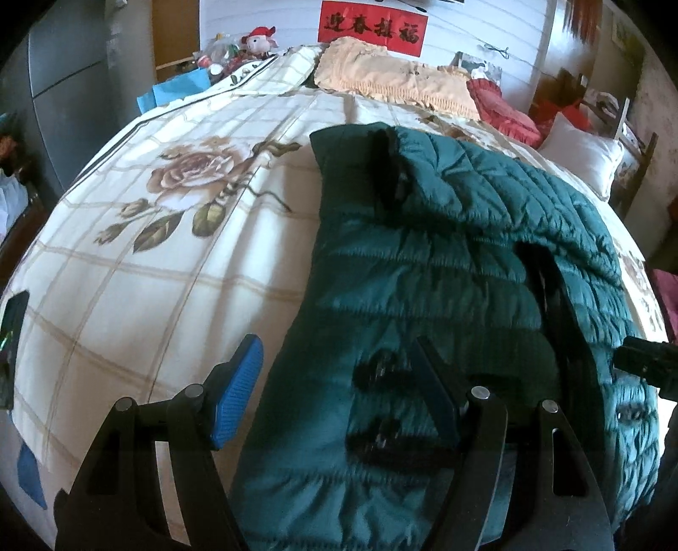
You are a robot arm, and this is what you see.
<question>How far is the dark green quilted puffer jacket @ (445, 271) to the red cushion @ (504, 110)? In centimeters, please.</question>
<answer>roughly 106.8 cm</answer>
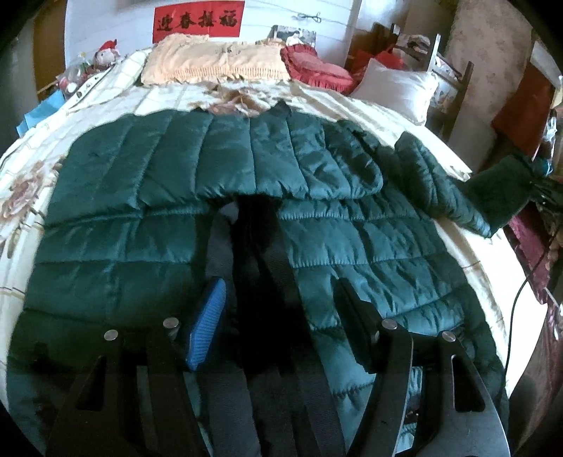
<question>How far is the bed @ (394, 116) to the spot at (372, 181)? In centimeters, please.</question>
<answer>roughly 58.2 cm</answer>
